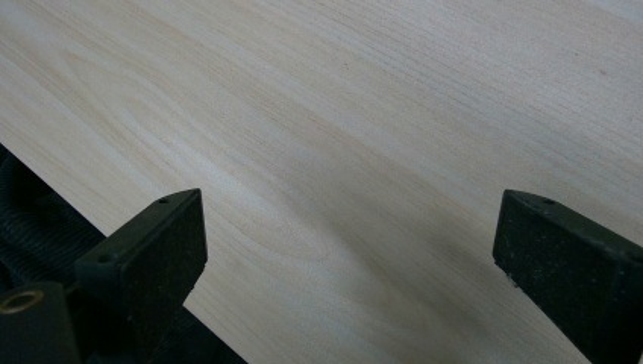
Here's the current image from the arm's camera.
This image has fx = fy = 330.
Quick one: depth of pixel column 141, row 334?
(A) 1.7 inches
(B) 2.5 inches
B
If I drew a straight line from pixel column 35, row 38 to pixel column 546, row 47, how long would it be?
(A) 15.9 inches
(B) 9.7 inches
B
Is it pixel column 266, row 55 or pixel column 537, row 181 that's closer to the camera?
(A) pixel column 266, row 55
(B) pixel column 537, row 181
B
